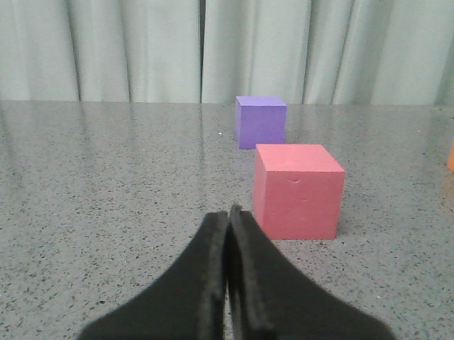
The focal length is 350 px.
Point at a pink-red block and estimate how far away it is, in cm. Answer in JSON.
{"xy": [299, 178], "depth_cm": 25.9}
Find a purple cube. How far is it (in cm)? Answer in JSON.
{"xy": [260, 115], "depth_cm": 45.6}
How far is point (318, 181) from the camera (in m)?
0.26
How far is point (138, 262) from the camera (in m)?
0.25
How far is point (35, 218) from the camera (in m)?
0.30
